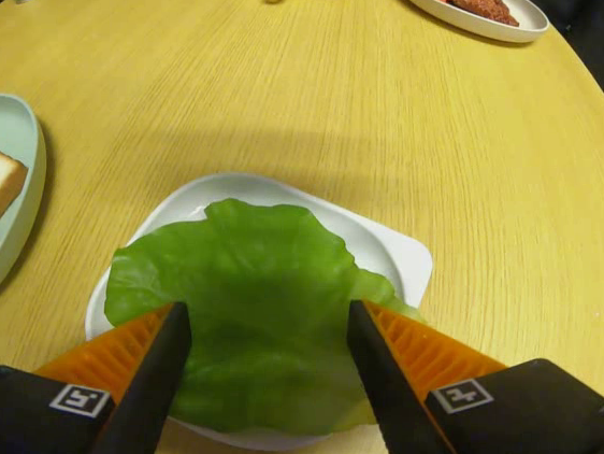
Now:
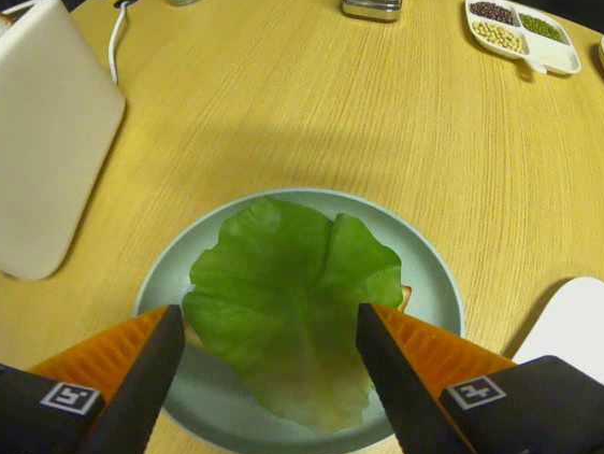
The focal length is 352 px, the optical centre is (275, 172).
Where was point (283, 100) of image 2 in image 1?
[34, 56]
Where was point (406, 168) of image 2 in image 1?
[86, 87]
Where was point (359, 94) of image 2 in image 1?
[88, 41]
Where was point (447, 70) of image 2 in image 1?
[180, 10]
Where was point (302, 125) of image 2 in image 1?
[35, 70]
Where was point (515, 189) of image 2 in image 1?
[187, 92]
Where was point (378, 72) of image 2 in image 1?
[115, 22]
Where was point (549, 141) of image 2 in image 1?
[265, 48]
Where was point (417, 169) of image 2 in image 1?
[95, 86]
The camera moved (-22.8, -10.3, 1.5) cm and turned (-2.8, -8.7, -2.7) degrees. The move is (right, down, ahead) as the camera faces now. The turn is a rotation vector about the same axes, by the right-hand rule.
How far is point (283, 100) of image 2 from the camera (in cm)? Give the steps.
In image 1: (34, 56)
Lens distortion: too large to triangulate
Estimated depth ~ 33.3 cm
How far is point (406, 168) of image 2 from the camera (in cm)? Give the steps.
In image 1: (86, 87)
Lens distortion: too large to triangulate
Estimated depth ~ 27.6 cm
